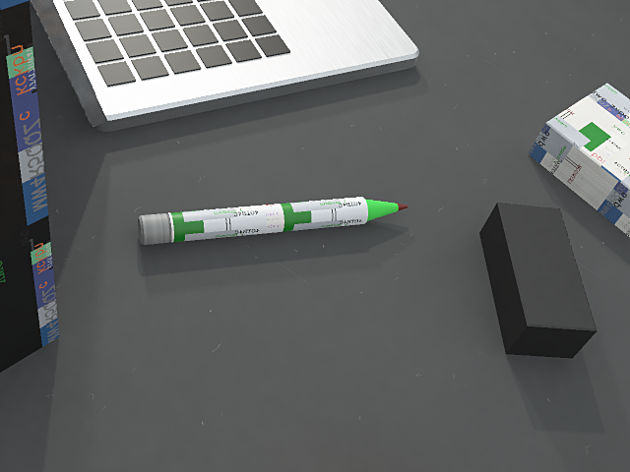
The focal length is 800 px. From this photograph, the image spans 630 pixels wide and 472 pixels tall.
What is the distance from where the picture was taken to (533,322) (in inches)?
14.39

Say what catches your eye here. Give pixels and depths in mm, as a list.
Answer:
- marker (260, 219): 390 mm

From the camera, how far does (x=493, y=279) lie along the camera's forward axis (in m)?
0.406

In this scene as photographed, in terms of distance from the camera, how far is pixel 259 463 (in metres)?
0.327

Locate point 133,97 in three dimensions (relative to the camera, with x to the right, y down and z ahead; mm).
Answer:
(-96, -73, 424)

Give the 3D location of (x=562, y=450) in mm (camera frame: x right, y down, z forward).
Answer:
(111, 96, 359)

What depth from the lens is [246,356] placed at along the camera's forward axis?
356 millimetres

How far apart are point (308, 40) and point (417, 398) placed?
23.3 centimetres

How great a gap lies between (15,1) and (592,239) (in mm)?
337

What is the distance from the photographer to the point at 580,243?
441 mm

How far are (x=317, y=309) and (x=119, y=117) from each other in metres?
0.145

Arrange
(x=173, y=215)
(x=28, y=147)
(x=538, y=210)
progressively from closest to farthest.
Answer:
1. (x=28, y=147)
2. (x=173, y=215)
3. (x=538, y=210)

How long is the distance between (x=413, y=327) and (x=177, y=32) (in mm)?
220

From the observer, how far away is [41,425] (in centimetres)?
31.9

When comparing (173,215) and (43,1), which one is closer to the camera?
(43,1)

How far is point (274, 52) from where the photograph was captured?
469 millimetres

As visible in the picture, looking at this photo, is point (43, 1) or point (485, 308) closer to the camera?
point (43, 1)

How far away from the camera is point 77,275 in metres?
0.364
